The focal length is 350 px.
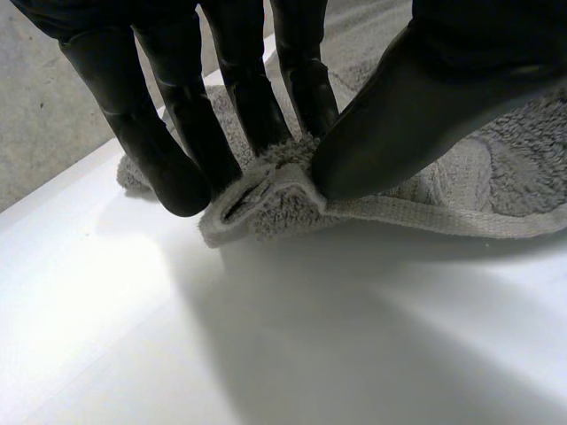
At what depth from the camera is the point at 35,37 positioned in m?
0.525

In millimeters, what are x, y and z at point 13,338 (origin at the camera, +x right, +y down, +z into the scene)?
(-160, 73, 204)

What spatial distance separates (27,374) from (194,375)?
106 millimetres

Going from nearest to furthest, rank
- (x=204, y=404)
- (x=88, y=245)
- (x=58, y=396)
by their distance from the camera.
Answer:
(x=204, y=404) < (x=58, y=396) < (x=88, y=245)

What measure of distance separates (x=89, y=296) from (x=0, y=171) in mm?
497

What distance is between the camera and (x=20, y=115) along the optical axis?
0.542 m

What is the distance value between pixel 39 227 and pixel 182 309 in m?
0.309

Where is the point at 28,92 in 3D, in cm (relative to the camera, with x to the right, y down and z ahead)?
(-39.9, -19.2, 53.8)

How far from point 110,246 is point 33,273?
3.36 inches

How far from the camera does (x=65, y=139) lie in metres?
0.582

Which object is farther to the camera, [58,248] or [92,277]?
[58,248]

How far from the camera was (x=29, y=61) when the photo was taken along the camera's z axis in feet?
1.736

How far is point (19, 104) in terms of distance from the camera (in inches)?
21.12

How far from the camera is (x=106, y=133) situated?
2.012 ft

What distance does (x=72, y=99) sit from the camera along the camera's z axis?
1.873 feet

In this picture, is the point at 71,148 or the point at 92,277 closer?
the point at 92,277

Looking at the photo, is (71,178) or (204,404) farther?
(71,178)

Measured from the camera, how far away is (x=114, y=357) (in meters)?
0.153

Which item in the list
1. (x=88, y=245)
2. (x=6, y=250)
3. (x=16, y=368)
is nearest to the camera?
(x=16, y=368)

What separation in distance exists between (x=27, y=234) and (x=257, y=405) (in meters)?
0.381

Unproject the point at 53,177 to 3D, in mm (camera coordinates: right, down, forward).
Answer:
(-393, -65, 587)

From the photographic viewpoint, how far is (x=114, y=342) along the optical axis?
0.526 ft
